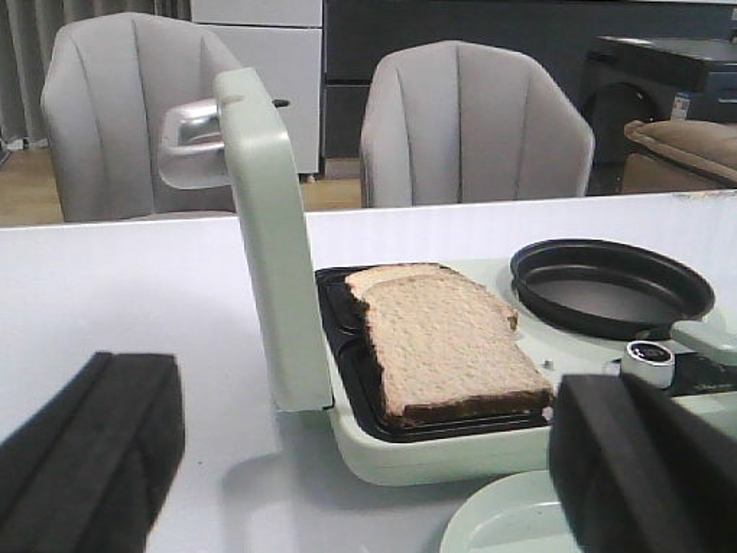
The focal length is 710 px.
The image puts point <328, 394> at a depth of 39.6cm.
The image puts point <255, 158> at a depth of 31.8cm.
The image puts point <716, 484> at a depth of 7.8cm.
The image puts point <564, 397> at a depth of 10.5cm.
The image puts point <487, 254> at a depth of 83.5cm.
